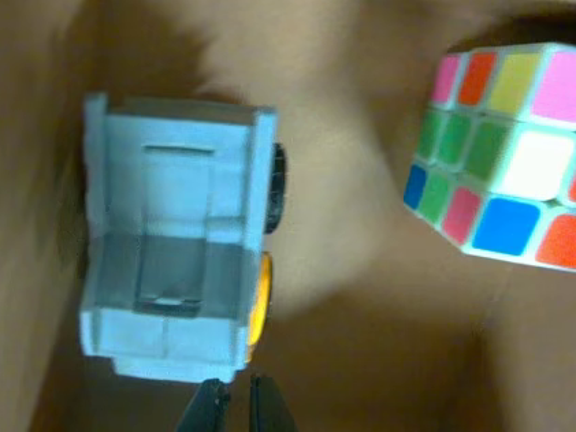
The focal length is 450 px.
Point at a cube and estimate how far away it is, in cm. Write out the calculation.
Pixel: (519, 152)
Edge pixels: (514, 195), (527, 123)
Apparent span = sqrt((527 - 514)^2 + (195 - 123)^2) = 73 px
True span ≈ 1.9 cm
Distance = focal length * true span / apparent span = 450 * 1.9 / 73 = 11.7 cm
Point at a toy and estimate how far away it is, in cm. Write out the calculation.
Pixel: (184, 156)
Edge pixels: (91, 236), (263, 240)
Apparent span = sqrt((263 - 91)^2 + (240 - 236)^2) = 172 px
True span ≈ 4.7 cm
Distance = focal length * true span / apparent span = 450 * 4.7 / 172 = 12.3 cm
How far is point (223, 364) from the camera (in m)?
0.123
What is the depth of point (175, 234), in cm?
12.3
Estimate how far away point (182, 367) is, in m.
0.126
